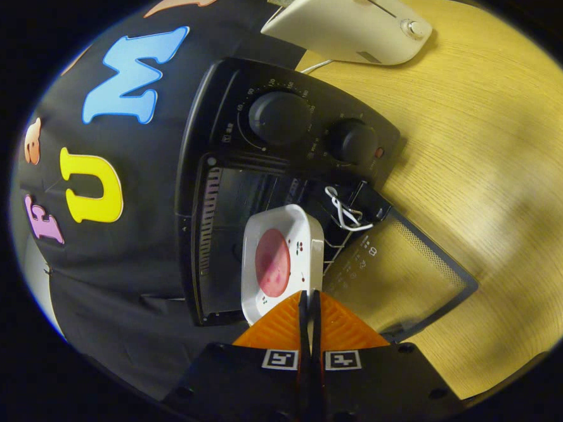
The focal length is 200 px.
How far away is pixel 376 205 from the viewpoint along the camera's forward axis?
0.159m

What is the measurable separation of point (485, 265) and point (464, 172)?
92mm

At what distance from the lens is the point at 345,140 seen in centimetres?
12.6

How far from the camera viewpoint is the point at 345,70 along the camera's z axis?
26.7 cm

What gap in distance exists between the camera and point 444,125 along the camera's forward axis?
5.18 inches

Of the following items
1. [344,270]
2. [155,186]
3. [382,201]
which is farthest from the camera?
[155,186]

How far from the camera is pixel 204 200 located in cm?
13.6

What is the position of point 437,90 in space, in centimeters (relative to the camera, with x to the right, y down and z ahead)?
(16.0, -15.3, 13.1)

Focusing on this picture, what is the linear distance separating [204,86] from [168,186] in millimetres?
555

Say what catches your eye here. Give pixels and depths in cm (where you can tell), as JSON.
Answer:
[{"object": "wooden table", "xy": [508, 168]}, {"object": "cream pop-up toaster", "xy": [349, 21]}, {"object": "white square plate", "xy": [310, 244], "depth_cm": 14.0}, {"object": "black toaster oven", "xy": [208, 135], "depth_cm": 11.1}, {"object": "wire rack", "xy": [349, 230]}]

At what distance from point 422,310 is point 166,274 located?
34.27 inches

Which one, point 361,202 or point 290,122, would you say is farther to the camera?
point 361,202

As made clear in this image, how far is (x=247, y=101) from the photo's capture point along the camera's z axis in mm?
105

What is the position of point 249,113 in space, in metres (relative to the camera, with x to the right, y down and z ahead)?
(-0.022, -0.066, 0.108)

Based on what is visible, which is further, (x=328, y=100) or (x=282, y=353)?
(x=328, y=100)

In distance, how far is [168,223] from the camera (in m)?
0.619

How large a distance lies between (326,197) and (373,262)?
0.309 feet

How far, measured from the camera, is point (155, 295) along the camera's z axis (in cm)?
72.8
